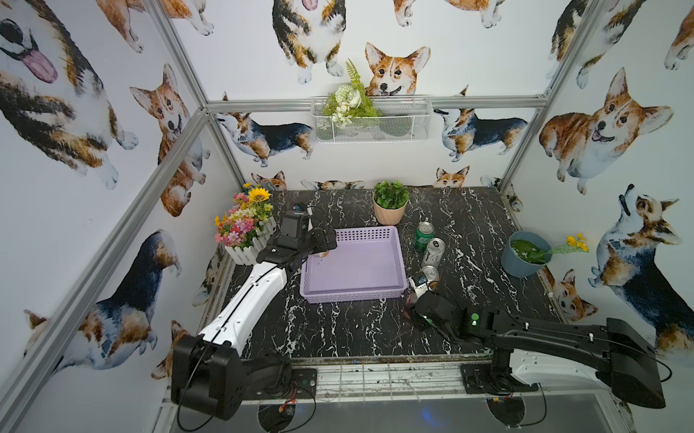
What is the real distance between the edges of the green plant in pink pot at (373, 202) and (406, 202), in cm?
12.8
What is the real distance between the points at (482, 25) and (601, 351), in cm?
85.8
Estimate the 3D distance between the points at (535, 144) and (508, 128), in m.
0.119
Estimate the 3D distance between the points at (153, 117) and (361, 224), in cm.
74.2
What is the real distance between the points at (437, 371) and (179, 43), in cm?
121.8
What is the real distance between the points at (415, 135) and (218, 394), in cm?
85.1
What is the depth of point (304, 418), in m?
0.700
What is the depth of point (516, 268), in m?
0.914
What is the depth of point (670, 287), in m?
0.595
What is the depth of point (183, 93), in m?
0.851
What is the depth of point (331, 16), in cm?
77.1
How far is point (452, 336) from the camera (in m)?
0.586
